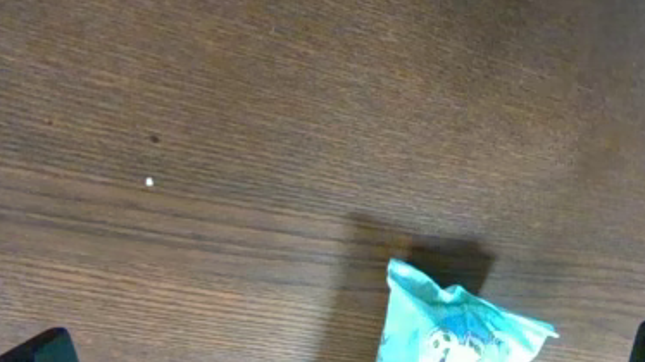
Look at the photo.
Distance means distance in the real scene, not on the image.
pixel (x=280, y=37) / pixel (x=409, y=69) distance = 56 millimeters
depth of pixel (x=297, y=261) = 237 millimeters
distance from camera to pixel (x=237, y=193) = 226 millimeters
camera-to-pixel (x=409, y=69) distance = 234 millimeters
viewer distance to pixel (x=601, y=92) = 258 millimeters
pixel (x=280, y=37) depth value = 219 millimeters
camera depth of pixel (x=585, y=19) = 250 millimeters
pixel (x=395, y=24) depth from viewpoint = 229 millimeters
